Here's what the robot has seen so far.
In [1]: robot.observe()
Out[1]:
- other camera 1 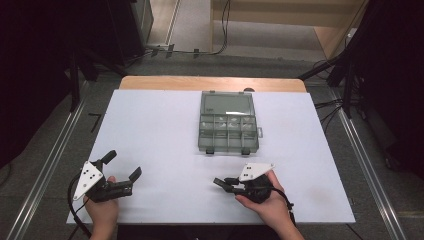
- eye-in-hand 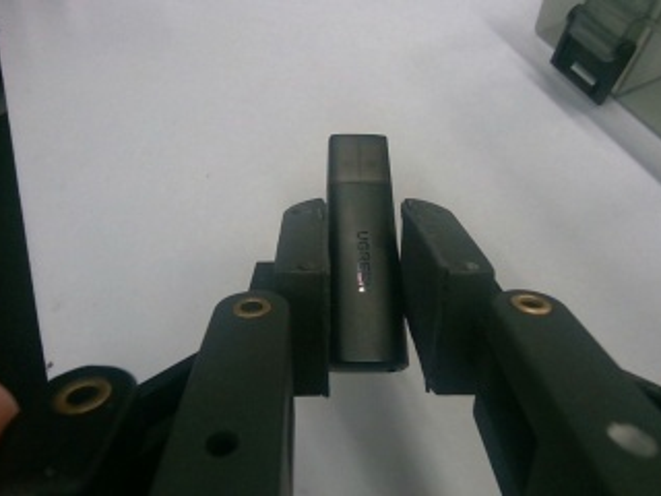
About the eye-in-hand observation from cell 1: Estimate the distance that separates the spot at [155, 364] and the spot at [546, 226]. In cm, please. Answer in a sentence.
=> The estimated distance from the spot at [546, 226] to the spot at [155, 364] is 13.1 centimetres.
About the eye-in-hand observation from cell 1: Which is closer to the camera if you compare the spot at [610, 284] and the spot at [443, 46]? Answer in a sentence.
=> In the depth comparison of the spot at [610, 284] and the spot at [443, 46], the closer one is the spot at [610, 284].
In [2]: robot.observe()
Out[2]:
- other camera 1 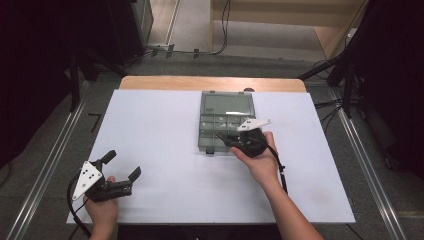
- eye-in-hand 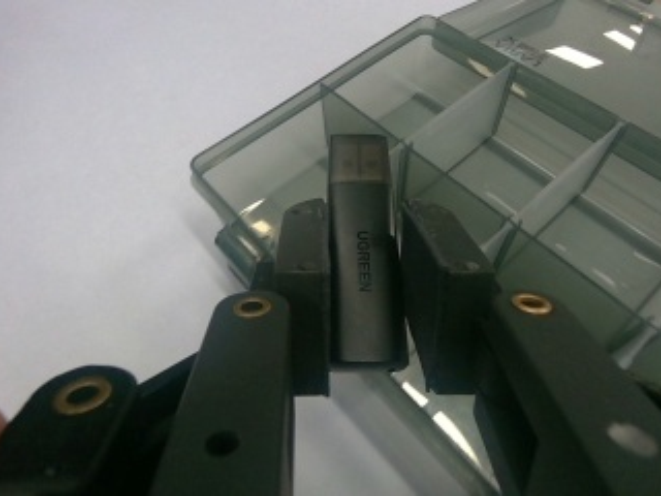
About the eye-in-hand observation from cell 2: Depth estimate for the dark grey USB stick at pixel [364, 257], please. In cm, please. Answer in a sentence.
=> The dark grey USB stick at pixel [364, 257] appears at a camera distance of 10.4 centimetres.
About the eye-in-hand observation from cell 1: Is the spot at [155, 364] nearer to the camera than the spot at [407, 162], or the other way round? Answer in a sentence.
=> Between the spot at [155, 364] and the spot at [407, 162], the nearer to the camera turns out to be the spot at [155, 364].
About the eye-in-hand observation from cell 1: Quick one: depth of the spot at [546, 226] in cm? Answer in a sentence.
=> The spot at [546, 226] has a depth from the camera of 14.6 centimetres.
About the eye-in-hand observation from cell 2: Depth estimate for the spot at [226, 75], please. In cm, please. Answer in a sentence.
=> The spot at [226, 75] has a depth from the camera of 25.5 centimetres.
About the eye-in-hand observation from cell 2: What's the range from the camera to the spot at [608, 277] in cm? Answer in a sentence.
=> The camera sees the spot at [608, 277] at a depth of 17.4 centimetres.
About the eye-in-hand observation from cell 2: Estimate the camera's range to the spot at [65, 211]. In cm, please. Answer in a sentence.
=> Along the camera's viewing axis, the spot at [65, 211] is 21.1 centimetres out.
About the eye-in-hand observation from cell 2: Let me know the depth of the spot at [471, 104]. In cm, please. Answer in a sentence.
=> The distance between the lens and the spot at [471, 104] is 17.9 centimetres.
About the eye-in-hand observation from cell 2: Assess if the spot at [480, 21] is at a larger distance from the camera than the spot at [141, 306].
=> Yes
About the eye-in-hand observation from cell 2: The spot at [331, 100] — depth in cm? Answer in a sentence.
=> In camera coordinates, the spot at [331, 100] has a depth of 18.4 centimetres.
